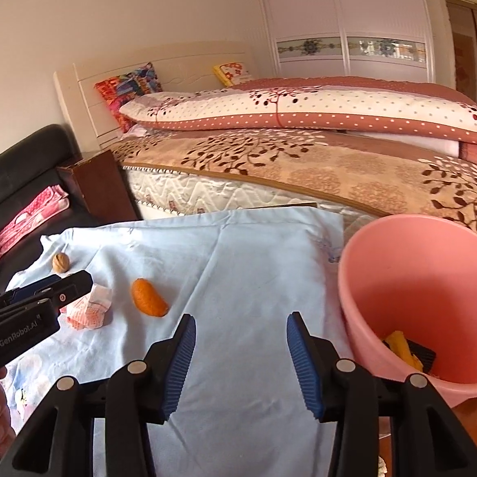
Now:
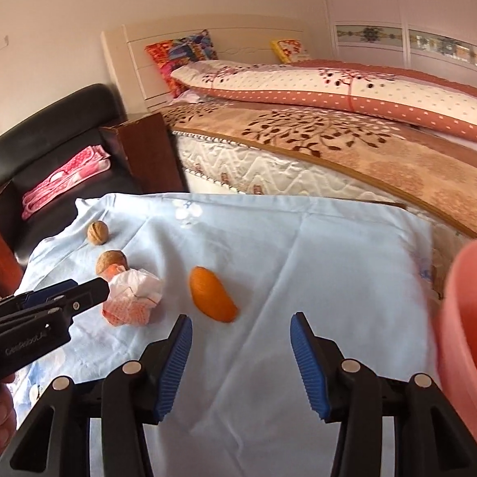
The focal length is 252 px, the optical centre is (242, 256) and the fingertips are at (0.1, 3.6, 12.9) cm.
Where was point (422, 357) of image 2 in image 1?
[319, 323]
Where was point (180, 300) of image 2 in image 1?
[126, 305]
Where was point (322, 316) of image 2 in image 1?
[233, 303]
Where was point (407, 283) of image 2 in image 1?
[309, 268]
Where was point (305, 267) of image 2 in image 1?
[222, 268]
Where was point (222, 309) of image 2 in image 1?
[155, 307]
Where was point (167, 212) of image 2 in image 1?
[115, 240]
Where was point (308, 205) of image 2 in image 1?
[226, 217]
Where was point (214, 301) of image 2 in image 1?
[149, 302]
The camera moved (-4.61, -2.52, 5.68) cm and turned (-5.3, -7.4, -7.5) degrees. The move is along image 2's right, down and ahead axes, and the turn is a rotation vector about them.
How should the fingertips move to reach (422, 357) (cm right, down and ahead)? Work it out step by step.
Match in image 1: (319, 323)
Lens distortion: too large to triangulate
Depth ~ 13.7 cm
Right of the camera ~ 12.9 cm
Down from the camera ~ 7.2 cm
From the fingertips = (right, down, depth) - fingertips = (12.9, 7.2, 13.7) - (0.1, 3.6, 12.9) = (12.8, 3.6, 0.8) cm
Between the fingers? no
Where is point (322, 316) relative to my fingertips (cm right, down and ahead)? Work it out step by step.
Match in image 1: (233, 303)
Lens distortion: too large to triangulate
Depth ~ 19.6 cm
Right of the camera ~ 6.5 cm
Down from the camera ~ 4.9 cm
From the fingertips = (right, down, depth) - fingertips = (6.5, 4.9, 19.6) - (0.1, 3.6, 12.9) = (6.4, 1.3, 6.7) cm
Between the fingers? no
